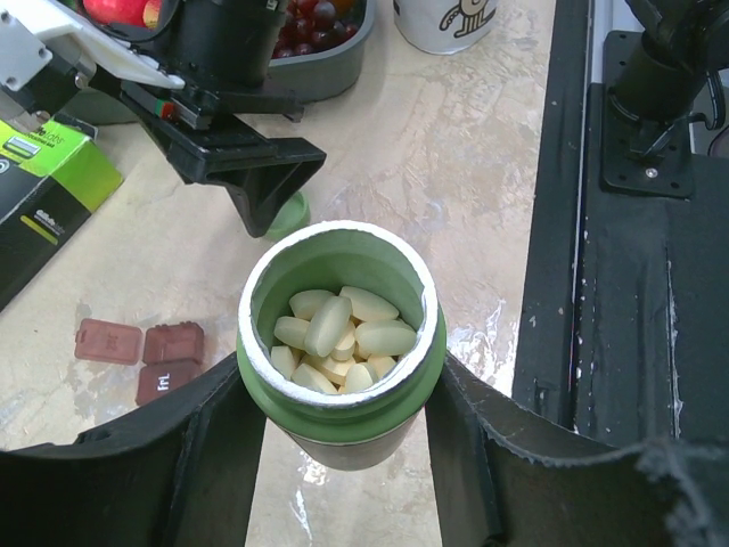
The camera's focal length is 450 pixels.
Measured from the camera, the surface at 686,133 is fifteen inches away.
The difference in camera distance, the surface at 288,364 minus the surface at 452,442, is one inch.
Going straight from the surface at 452,442 to the surface at 88,119 covers nineteen inches.
Measured from the camera, the surface at 622,388 is twelve inches away.
The photo places the surface at 441,488 at a depth of four inches.
The range from the camera to the surface at 345,245 is five inches.
